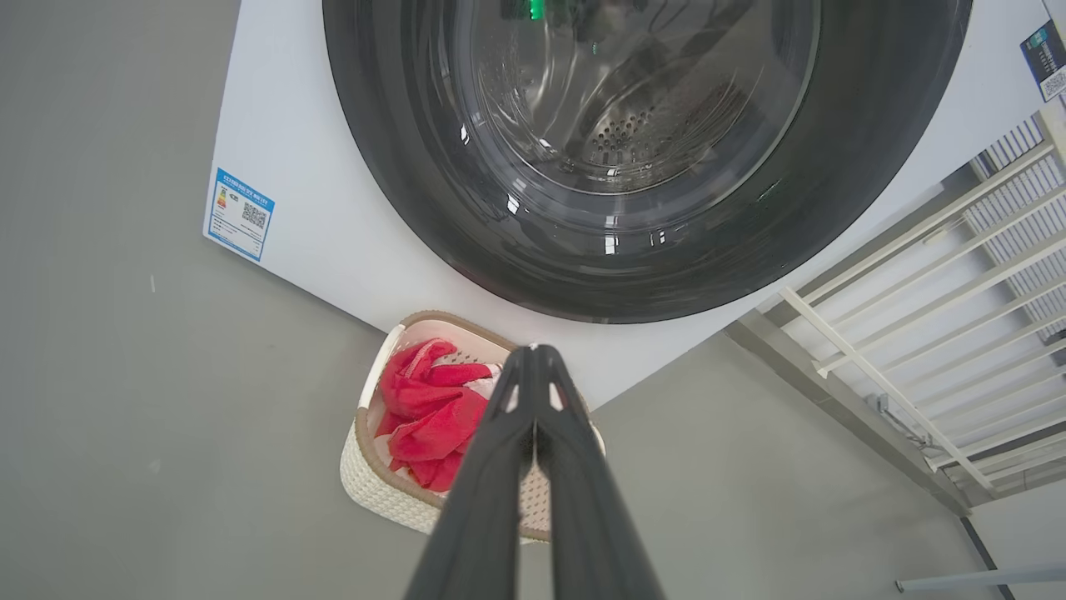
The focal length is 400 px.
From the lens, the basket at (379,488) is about 0.397 m away.
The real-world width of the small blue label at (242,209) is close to 0.074 m.
